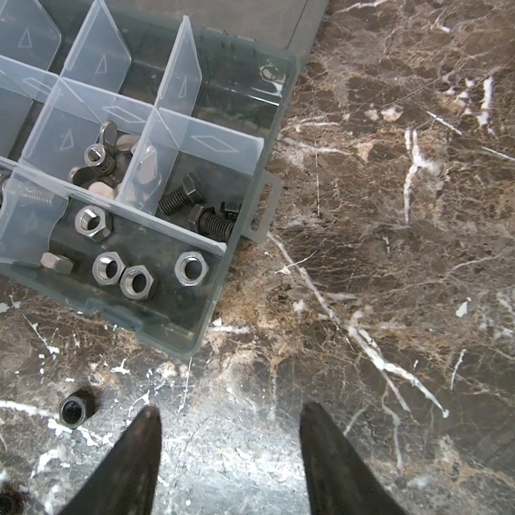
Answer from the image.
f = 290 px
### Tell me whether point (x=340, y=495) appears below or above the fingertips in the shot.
In the shot, point (x=340, y=495) is below the fingertips.

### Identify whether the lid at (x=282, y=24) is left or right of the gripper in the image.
My answer: right.

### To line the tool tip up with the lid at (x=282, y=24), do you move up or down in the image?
Go up.

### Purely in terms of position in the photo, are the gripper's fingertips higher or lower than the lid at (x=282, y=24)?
The gripper's fingertips are lower in the photo.

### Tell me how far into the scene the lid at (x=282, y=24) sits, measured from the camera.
Somewhere near 25.0 centimetres.

